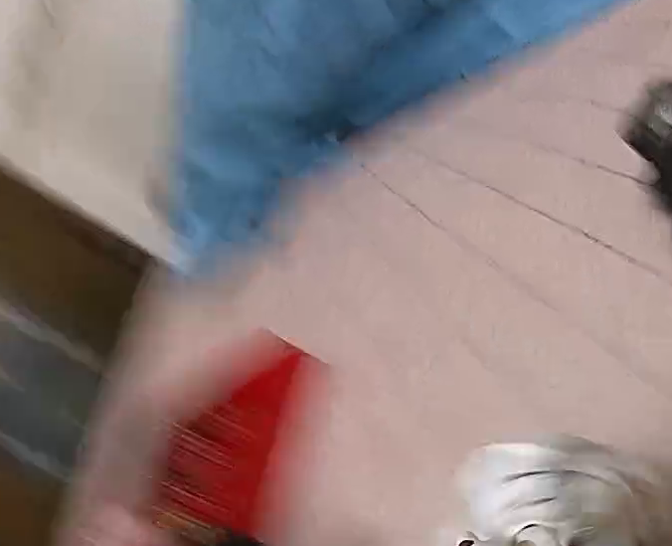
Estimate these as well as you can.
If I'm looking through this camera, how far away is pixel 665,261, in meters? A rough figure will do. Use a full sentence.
Seen from the camera, pixel 665,261 lies at a depth of 0.20 m.

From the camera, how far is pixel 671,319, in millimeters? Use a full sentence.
From the viewpoint of this photo, pixel 671,319 is 185 mm away.

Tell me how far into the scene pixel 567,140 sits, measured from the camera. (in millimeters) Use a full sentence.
Relative to the camera, pixel 567,140 sits at a depth of 301 mm.

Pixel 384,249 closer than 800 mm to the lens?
Yep

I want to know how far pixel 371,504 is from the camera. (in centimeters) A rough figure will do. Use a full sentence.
In this image, the depth of pixel 371,504 is roughly 26 cm.

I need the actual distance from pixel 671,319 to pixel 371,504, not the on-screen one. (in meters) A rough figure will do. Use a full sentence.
The estimated distance from pixel 371,504 to pixel 671,319 is 0.16 m.

